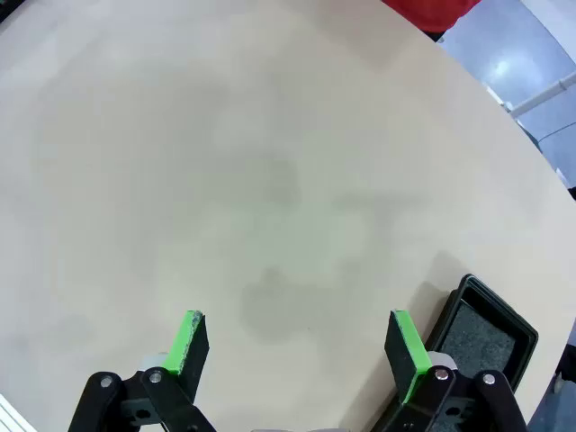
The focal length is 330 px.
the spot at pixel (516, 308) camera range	28.5 cm
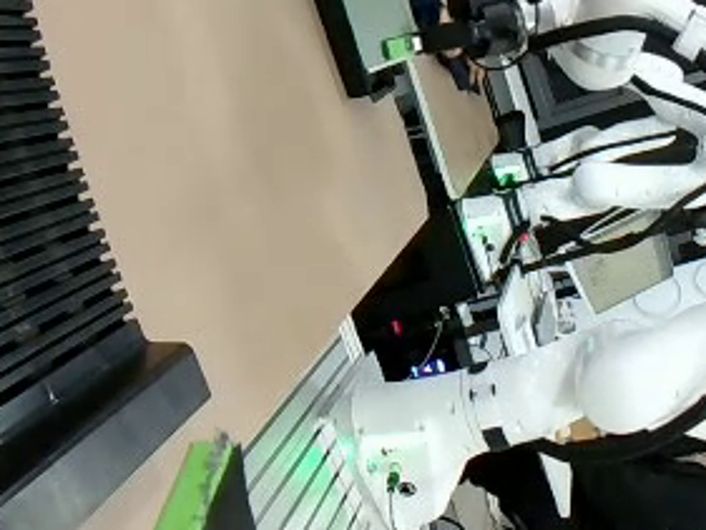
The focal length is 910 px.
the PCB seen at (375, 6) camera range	104.4 cm
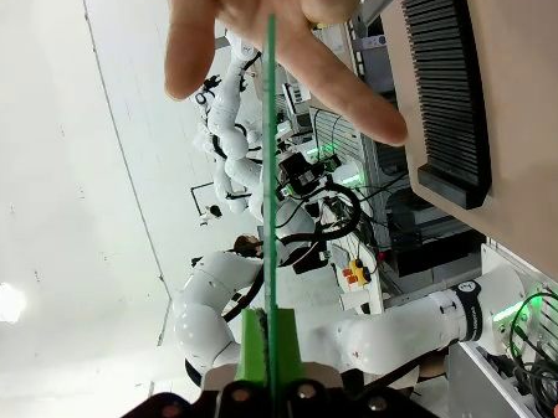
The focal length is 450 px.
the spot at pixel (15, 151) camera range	435.9 cm
